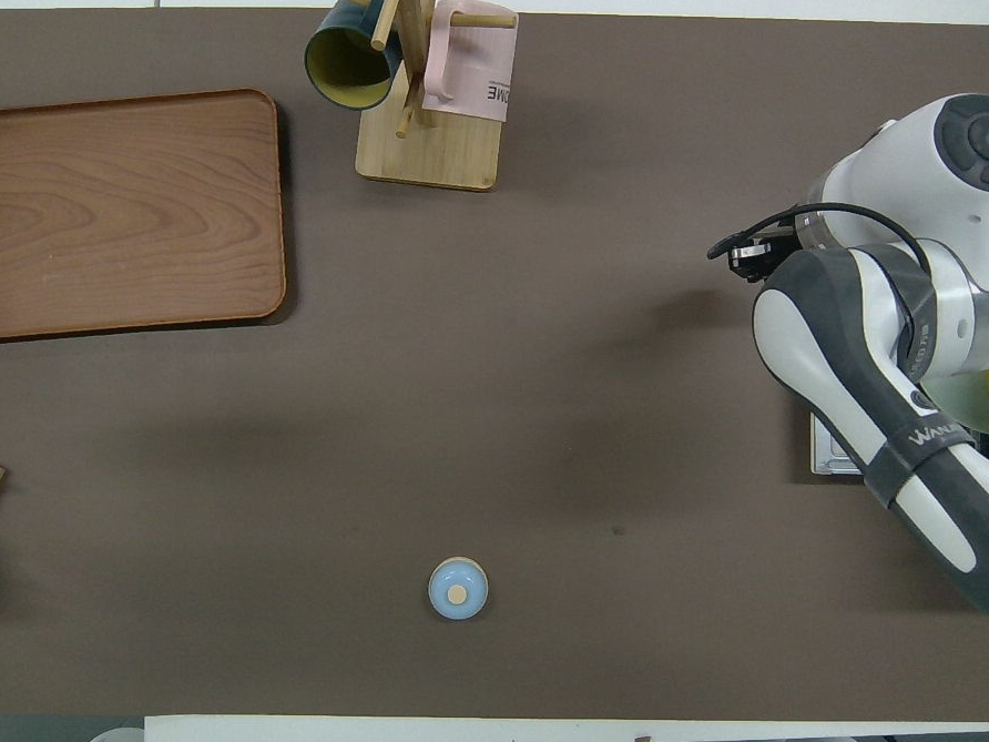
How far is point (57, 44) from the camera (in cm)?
88.3
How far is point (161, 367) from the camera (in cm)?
84.6
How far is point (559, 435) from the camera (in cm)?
84.4
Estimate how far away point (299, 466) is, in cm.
84.1
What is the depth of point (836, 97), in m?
0.88
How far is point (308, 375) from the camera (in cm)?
85.0
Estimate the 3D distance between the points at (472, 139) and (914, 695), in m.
0.78
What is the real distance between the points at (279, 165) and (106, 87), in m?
0.23
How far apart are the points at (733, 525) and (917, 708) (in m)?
0.27
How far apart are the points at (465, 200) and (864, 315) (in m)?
0.51
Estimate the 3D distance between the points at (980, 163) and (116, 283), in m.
0.81
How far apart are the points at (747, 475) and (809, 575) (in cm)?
12.8
